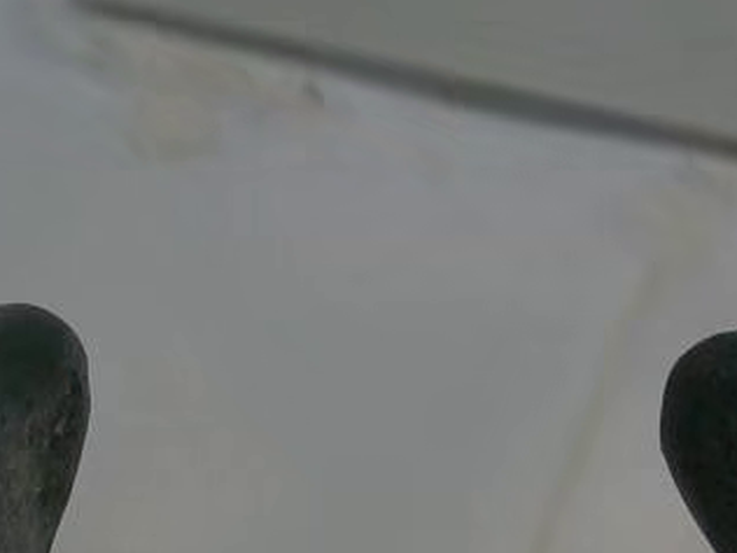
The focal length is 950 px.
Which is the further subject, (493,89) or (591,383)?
(591,383)

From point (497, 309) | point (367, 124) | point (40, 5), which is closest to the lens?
point (40, 5)

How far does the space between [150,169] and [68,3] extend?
6.5 cm

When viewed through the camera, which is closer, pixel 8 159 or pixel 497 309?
pixel 8 159

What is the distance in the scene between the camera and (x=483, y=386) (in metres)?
0.432

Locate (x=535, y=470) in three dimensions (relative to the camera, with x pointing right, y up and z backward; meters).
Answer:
(0.080, -0.094, -0.465)

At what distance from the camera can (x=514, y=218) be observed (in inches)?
15.37

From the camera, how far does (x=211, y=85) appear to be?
0.334 metres

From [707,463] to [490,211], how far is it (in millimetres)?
294

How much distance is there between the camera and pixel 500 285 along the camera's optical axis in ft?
1.332

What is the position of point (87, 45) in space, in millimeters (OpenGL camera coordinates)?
(-96, 78, -317)

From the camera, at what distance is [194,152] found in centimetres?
34.6

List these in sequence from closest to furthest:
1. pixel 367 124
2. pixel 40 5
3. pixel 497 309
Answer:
1. pixel 40 5
2. pixel 367 124
3. pixel 497 309

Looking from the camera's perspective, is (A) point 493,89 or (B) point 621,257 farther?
(B) point 621,257

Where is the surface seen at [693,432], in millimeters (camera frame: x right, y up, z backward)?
(33, -16, -99)

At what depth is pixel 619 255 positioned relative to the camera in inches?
16.22

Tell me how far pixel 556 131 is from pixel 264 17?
123mm

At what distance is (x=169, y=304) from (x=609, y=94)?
19.0 centimetres

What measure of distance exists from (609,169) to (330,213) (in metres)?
0.115

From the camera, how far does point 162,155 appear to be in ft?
1.126

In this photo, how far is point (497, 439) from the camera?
45.0 cm

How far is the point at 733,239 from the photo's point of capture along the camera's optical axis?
422 mm

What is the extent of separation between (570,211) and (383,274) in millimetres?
81
